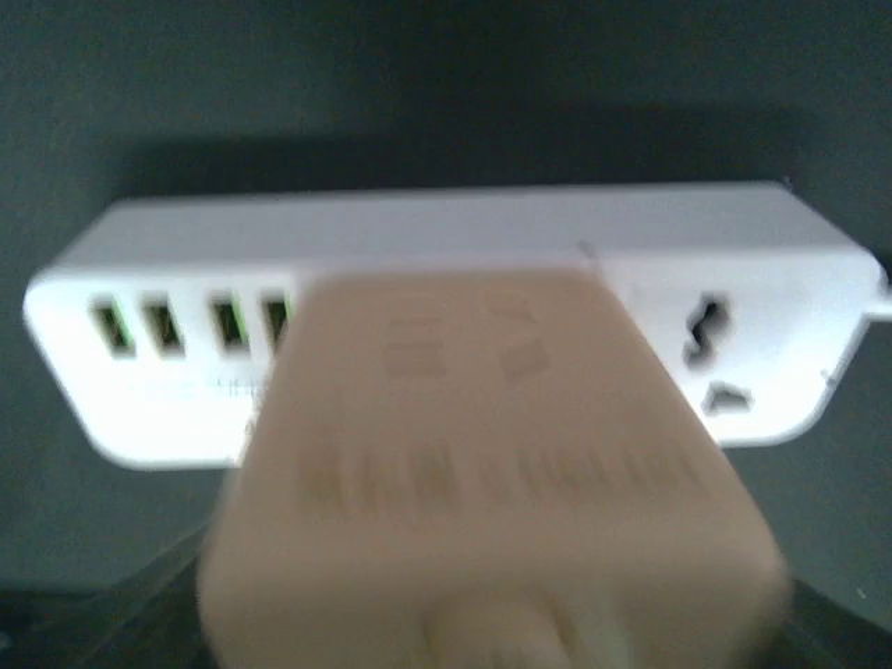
If the camera's near clipping plane were pushed steadily outward, which of the beige cube plug at [481, 484] or the white power strip at [156, 317] would get clipped first?
The beige cube plug.
Would moving the gripper rightward in the image take it from the beige cube plug at [481, 484] toward the white power strip at [156, 317]?
No.
If this image were rotated a full 360 degrees, on which side of the white power strip at [156, 317] would the beige cube plug at [481, 484] be, right or left?
Right.
Suppose the white power strip at [156, 317] and the beige cube plug at [481, 484] traded spots. Would the white power strip at [156, 317] then be farther from the camera than the beige cube plug at [481, 484]?
No.
